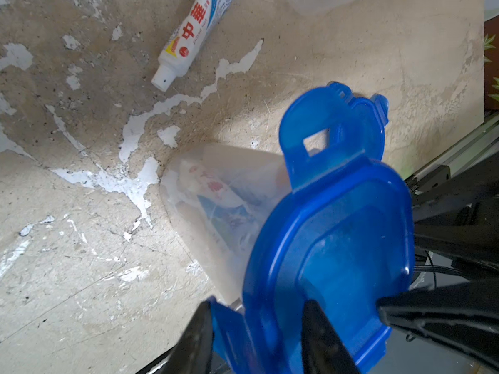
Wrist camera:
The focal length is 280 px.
Prompt: To get the tool pointing straight at the toothpaste tube, which way do I go and by how much? I need it in cm. Number only. Use signs: + is right and up.
Response: -3.9, +7.8

Prompt: I need the approach-axis distance from the fingertips to the toothpaste tube. I need it in cm. Number only.
Response: 14.2

